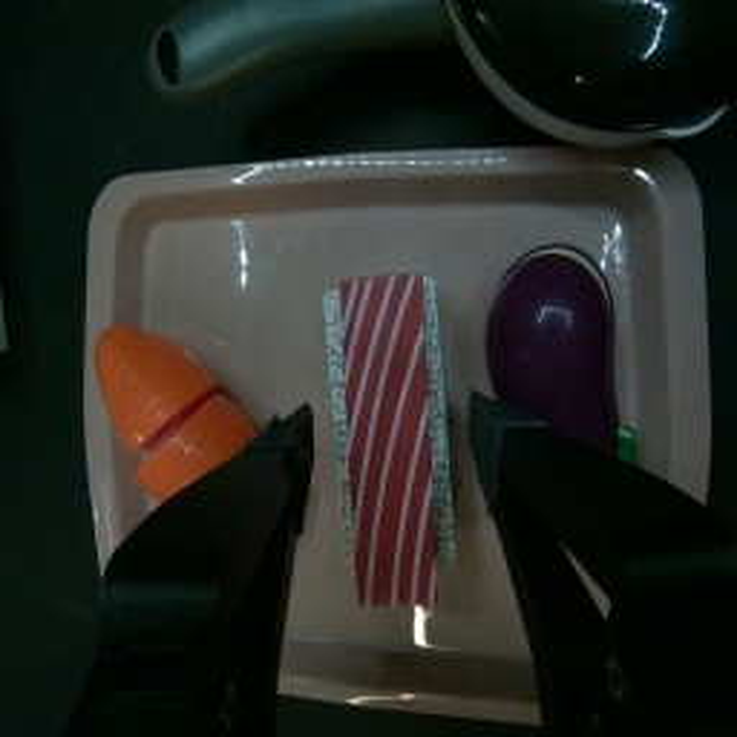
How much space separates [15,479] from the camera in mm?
201

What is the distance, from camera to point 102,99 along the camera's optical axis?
0.604 ft

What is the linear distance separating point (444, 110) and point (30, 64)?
6.96 inches

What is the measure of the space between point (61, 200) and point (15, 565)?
0.418 feet

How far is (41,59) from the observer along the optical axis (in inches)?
7.46

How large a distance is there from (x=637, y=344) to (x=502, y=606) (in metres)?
0.08

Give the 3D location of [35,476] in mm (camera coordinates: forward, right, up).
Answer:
(202, -152, -37)

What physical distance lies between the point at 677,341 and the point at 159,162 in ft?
0.63

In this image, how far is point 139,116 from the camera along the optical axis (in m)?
0.18

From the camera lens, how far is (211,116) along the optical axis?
173mm

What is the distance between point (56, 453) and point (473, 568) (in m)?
0.18

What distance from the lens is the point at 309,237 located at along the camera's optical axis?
0.16m

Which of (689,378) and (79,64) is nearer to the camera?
(689,378)

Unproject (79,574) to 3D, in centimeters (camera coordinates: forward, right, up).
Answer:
(20.1, -13.1, -7.0)

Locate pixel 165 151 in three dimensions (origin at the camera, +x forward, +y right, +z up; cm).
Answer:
(17.9, -8.2, 6.4)

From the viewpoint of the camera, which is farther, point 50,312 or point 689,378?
point 50,312

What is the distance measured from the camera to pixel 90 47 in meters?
0.18

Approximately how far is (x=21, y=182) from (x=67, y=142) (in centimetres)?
2.6

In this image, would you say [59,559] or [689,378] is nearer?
[689,378]

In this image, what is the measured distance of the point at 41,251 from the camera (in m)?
0.19

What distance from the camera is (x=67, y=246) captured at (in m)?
0.19
